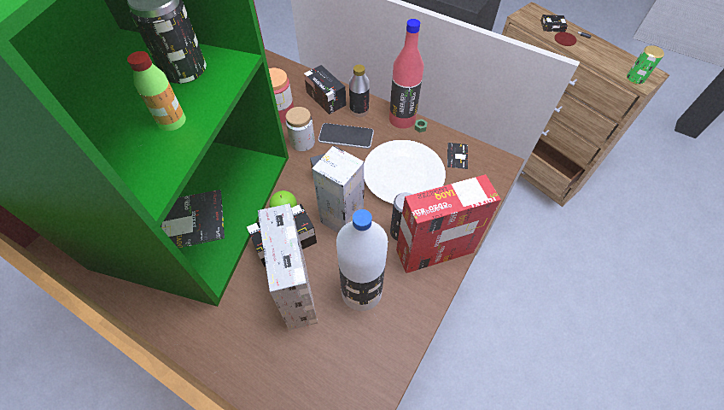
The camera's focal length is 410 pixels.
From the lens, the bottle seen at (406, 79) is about 101.7cm away.
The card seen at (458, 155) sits 110.7cm from the camera.
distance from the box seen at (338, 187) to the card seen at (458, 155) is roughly 43.6cm
